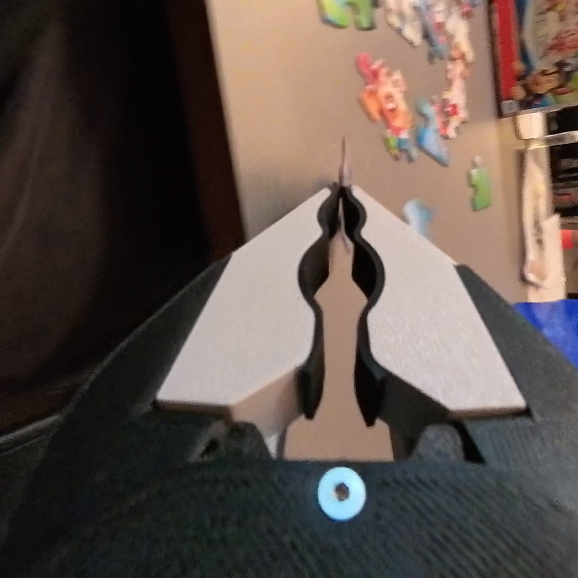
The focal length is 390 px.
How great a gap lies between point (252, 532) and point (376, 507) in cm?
1.5

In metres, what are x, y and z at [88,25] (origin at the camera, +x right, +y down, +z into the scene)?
(-0.094, -0.126, 0.183)

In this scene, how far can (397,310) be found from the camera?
8.1cm

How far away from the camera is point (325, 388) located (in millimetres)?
220

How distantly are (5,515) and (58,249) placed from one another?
0.336 ft

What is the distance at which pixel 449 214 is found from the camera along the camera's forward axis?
1.098 ft

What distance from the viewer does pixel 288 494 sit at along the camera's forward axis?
0.055m

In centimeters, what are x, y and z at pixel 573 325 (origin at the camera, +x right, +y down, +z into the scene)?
(28.7, 3.6, 36.6)

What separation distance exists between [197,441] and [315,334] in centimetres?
2.7

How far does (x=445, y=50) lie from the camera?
320 mm

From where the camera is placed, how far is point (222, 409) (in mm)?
70

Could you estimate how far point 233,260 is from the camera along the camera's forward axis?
0.098 m

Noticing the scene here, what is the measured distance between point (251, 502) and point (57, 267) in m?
0.181

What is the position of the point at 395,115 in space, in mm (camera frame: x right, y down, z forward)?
(78, -126, 258)

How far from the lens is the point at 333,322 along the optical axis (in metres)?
0.222

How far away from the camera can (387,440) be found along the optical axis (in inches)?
10.50
